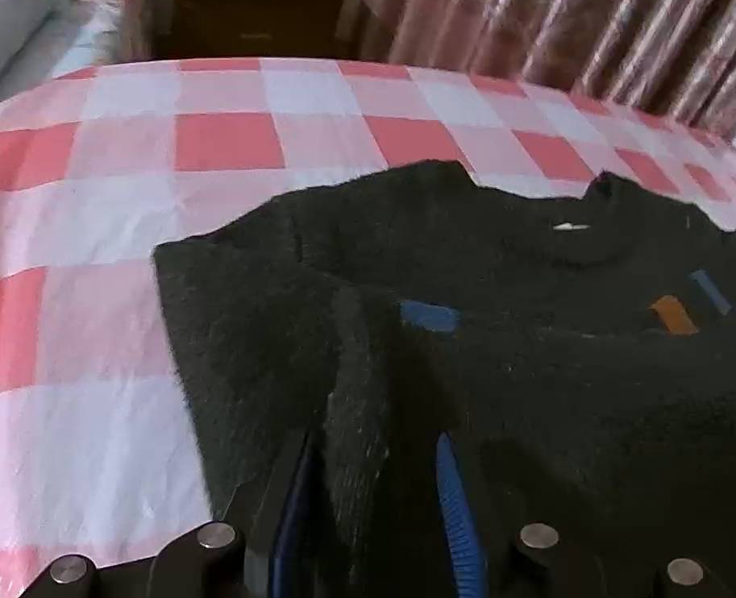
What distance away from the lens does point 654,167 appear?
1.236 feet

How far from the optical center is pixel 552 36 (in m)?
0.750

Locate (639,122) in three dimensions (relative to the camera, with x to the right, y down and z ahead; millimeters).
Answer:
(287, -188, 444)

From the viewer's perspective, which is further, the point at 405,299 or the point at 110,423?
the point at 405,299

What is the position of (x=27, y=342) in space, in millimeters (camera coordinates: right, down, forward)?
(-127, 16, 152)

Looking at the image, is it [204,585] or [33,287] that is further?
[33,287]

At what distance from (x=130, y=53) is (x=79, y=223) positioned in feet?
2.841

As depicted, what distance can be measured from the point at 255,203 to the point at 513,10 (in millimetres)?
893

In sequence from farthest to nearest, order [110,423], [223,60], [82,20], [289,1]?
[289,1] → [82,20] → [223,60] → [110,423]

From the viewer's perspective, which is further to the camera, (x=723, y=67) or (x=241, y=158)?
(x=723, y=67)

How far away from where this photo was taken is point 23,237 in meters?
0.179

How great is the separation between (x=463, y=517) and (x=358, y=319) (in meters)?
0.082

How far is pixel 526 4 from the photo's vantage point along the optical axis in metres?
0.824

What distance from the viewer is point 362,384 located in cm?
13.9

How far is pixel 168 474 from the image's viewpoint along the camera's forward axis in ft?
0.460

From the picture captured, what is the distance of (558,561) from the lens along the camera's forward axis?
0.221 ft

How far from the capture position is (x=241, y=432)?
0.438ft

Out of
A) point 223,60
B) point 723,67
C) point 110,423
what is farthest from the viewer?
point 723,67

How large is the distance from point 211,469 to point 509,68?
3.280ft

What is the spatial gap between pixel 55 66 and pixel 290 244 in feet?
2.374

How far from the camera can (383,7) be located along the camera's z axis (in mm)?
1280

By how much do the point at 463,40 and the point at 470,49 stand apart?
34 mm

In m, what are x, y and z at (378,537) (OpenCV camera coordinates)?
(0.002, 0.060, 0.114)
